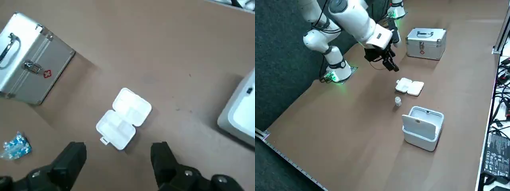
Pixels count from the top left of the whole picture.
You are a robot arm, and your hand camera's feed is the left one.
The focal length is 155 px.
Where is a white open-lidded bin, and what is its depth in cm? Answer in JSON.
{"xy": [241, 115], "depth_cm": 28.1}
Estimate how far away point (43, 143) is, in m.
0.534
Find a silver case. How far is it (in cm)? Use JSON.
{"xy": [29, 60], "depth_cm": 45.5}
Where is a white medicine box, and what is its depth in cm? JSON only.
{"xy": [124, 119], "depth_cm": 44.7}
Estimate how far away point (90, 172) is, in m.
0.457
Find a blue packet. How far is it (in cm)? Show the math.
Pixel: (16, 145)
Edge pixels: (8, 141), (20, 157)
Size in the image = sqrt((20 - 8)^2 + (157 - 141)^2) = 20 px
Real size ≈ 7.2 cm
Depth = focal length * real size / size in the image = 155 * 7.2 / 20 = 55.8 cm
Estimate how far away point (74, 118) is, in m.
0.518
